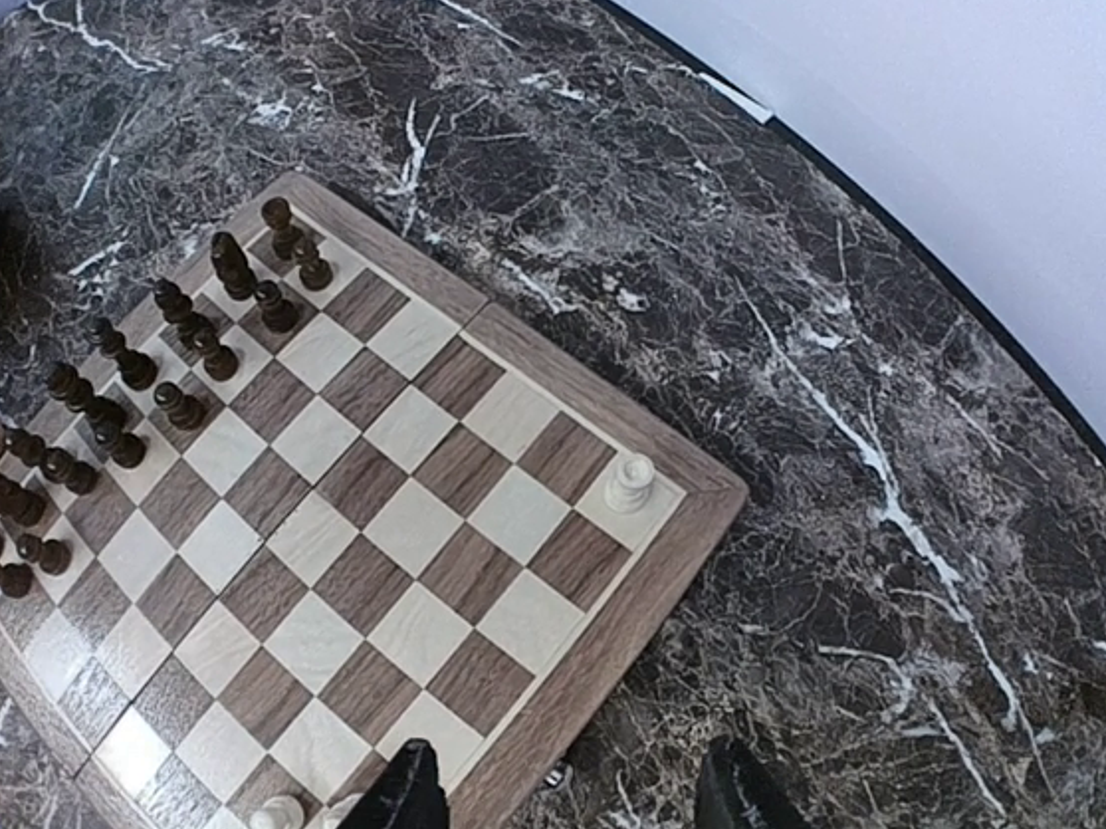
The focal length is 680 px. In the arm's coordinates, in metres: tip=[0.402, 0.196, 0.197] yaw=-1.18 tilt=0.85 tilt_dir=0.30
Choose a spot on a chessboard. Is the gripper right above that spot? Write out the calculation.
Chessboard: at (383, 554)
Spot straight below the gripper: (529, 727)
Error right in the image ≈ -0.058 m
Error up in the image ≈ 0.065 m
Image right, in the arm's axes = (cos(yaw), sin(yaw)) = (cos(-1.18), sin(-1.18)) = (0.381, -0.925)
Image up, in the arm's axes = (-sin(yaw), cos(yaw)) = (0.925, 0.381)
Move = error right × image right + error up × image up = -0.058 × (0.381, -0.925) + 0.065 × (0.925, 0.381) = (0.038, 0.078) m
New position = tip + move = (0.402, 0.196) + (0.038, 0.078) = (0.440, 0.274) m
Length of the move = √(0.038² + 0.078²) = 0.087 m
Lined up (within 0.02 m)? 0.087 ≥ 0.02, so no
